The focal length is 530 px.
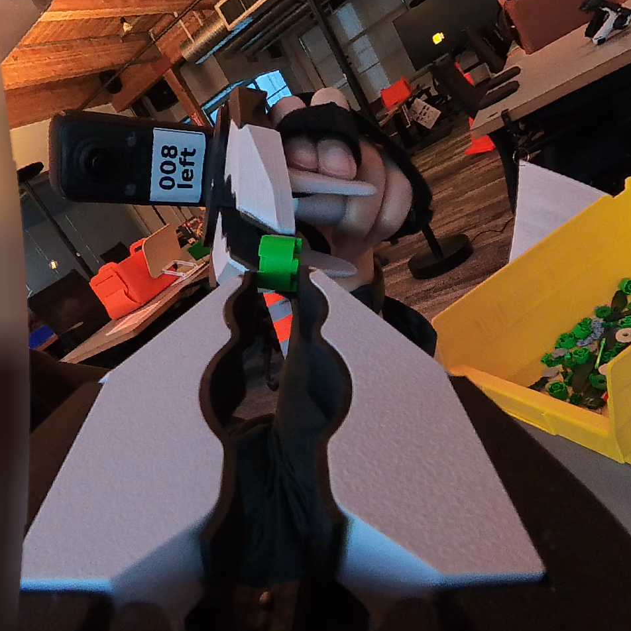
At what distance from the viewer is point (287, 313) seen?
79.4 cm

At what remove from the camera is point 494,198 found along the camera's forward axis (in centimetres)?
374.8

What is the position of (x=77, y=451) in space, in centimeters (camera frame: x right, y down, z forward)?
(-3.7, 2.0, 7.8)

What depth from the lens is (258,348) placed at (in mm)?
3030

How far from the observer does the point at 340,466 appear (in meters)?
0.079

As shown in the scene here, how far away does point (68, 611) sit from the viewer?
2.31 inches

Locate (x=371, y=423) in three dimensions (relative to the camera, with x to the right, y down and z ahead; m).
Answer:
(0.008, 0.017, 0.087)

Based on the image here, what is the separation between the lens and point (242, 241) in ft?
0.656

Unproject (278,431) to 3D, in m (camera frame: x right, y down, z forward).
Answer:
(-0.032, 0.088, 0.405)

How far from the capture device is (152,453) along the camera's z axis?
7.9cm

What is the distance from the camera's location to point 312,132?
229mm

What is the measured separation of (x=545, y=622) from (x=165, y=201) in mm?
277

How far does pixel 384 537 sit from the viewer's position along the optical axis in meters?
0.069
